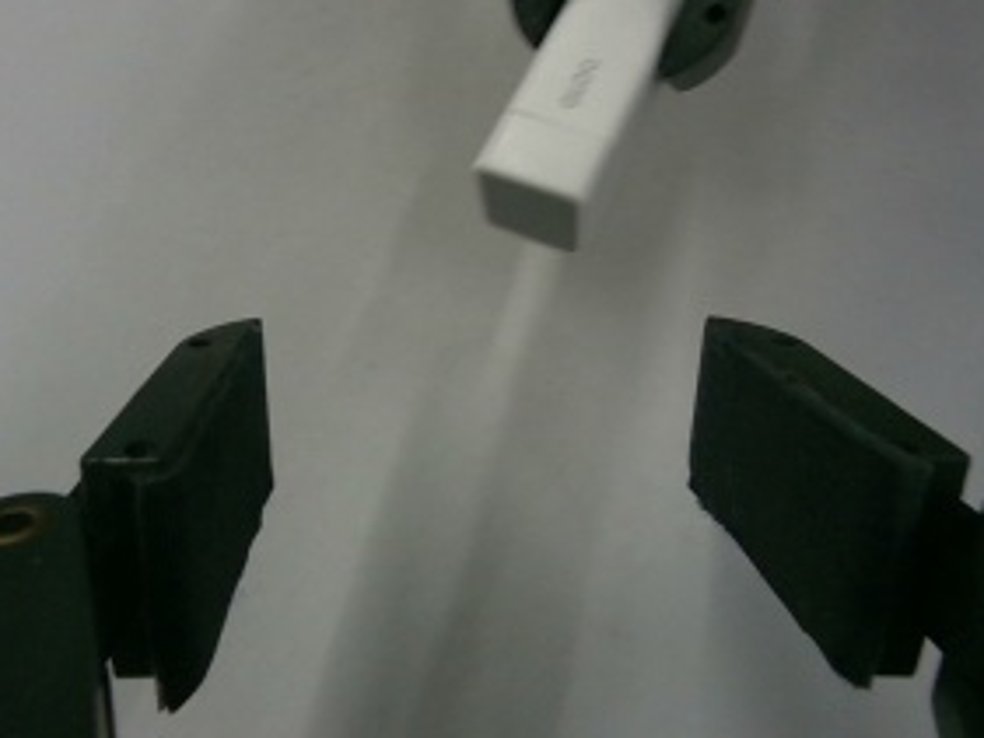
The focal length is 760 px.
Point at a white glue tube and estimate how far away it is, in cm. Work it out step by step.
Location: (586, 82)
Endpoints: (546, 37), (653, 83)
Span in the image = sqrt((653 - 546)^2 + (83 - 37)^2) = 116 px
Real span ≈ 1.9 cm
Distance = focal length * real span / span in the image = 760 * 1.9 / 116 = 12.4 cm
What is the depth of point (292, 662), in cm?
12.9
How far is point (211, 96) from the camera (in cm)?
20.8
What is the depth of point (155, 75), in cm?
21.5
